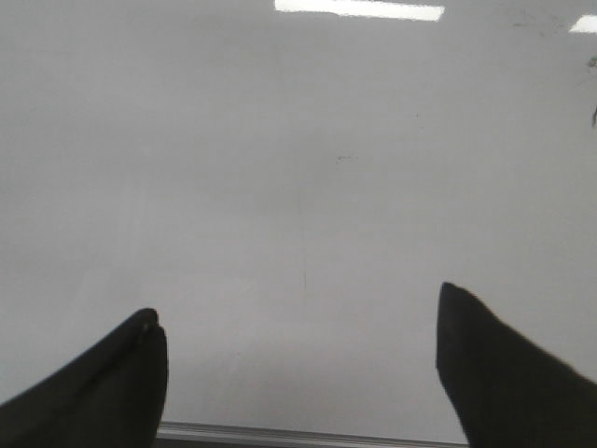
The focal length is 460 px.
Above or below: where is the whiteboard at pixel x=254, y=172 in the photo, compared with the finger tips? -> Above.
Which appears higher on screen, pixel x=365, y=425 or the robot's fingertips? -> The robot's fingertips.
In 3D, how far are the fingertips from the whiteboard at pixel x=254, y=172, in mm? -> 206 mm.
